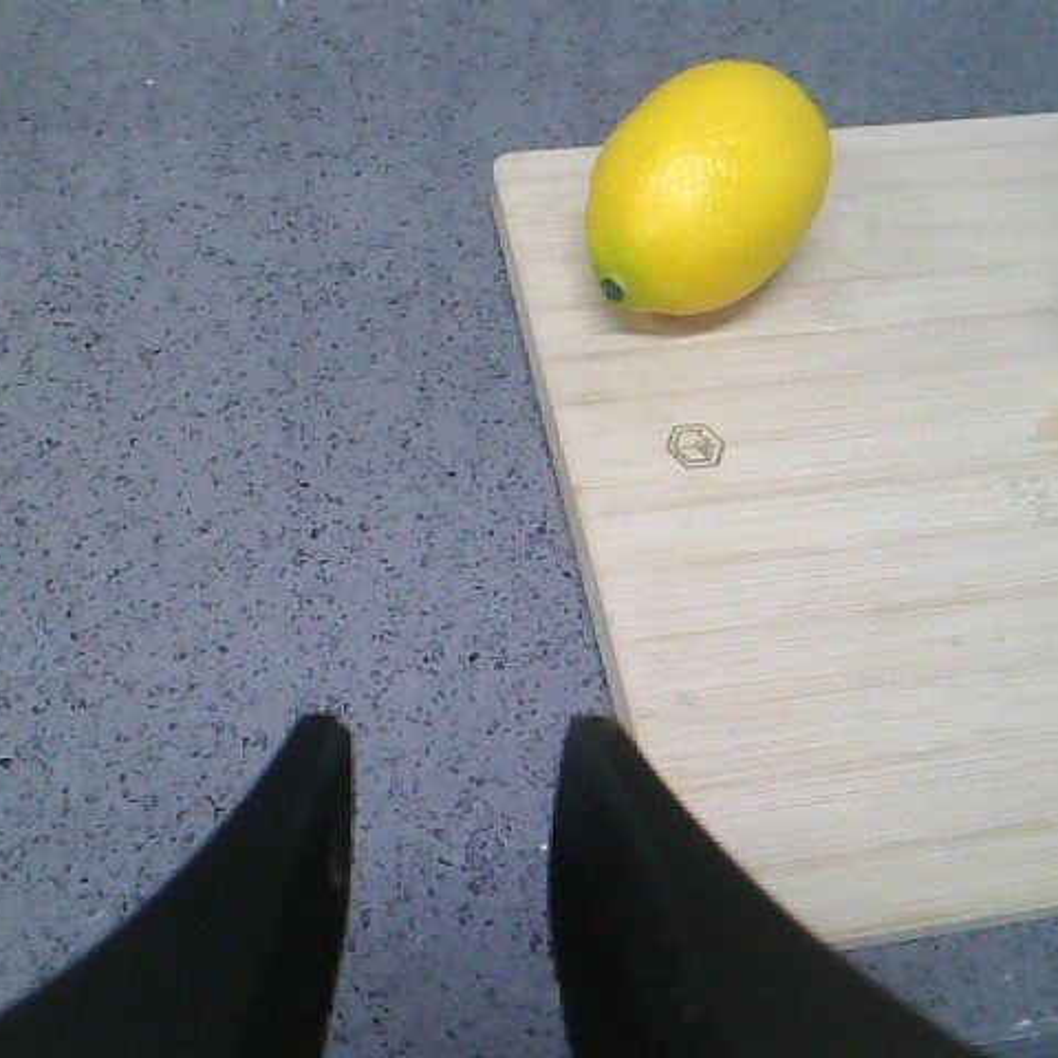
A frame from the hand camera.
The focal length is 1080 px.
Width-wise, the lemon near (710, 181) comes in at 8.3 cm.
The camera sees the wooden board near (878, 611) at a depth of 30.1 cm.
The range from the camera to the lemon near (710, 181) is 31.3 cm.
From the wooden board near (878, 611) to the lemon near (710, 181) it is 13.0 cm.
